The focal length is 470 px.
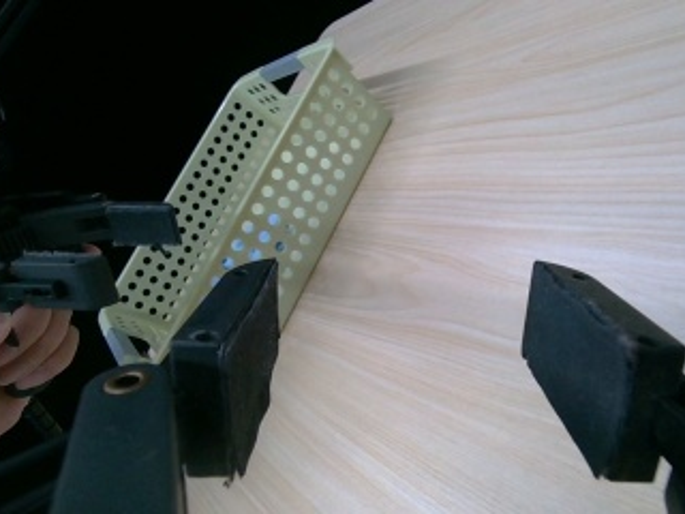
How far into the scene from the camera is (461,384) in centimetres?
23.2

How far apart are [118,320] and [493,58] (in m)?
0.401

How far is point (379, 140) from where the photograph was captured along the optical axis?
1.299 ft

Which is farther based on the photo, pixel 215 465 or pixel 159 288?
pixel 159 288

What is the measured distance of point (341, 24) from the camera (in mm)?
607

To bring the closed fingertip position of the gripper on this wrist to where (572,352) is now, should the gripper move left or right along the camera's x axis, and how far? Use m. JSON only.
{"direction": "right", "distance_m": 0.029}

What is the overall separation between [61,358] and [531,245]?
0.915 ft

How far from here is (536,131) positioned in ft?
0.895

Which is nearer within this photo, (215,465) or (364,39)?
(215,465)

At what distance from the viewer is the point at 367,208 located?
0.366 m

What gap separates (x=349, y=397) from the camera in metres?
0.286

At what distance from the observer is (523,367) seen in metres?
0.213

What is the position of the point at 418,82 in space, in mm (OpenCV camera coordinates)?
(66, -150, 398)

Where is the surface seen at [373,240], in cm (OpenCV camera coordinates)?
(2.3, -1.2, 34.1)

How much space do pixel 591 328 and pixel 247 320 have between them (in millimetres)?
58

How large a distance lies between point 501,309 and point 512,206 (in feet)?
0.205

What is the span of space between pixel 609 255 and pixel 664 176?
43 millimetres

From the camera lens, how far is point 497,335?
0.230 meters

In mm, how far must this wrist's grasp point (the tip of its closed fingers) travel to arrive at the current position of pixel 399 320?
177

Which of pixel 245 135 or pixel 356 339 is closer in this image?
pixel 356 339

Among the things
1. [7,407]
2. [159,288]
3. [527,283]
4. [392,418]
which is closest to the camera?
[527,283]

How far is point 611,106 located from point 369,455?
229mm

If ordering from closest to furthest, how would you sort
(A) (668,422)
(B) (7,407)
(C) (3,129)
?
(A) (668,422), (B) (7,407), (C) (3,129)

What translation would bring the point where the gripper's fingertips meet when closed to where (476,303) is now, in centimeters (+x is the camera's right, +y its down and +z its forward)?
(6.0, 1.6, 13.7)

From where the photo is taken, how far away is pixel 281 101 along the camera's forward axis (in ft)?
1.632

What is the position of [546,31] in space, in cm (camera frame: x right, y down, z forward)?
(13.8, -15.2, 30.7)

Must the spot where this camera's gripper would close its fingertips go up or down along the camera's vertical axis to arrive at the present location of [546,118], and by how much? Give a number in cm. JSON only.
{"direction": "up", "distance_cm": 9.0}
